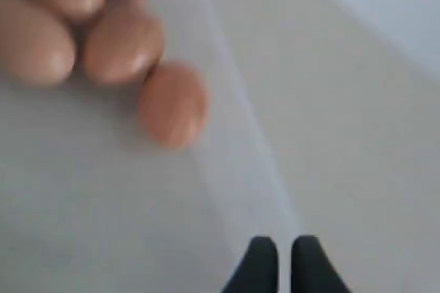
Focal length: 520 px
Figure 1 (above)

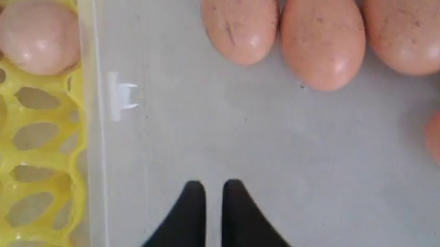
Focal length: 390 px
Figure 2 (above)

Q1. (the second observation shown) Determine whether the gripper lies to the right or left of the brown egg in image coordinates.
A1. left

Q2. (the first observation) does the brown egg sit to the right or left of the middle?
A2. left

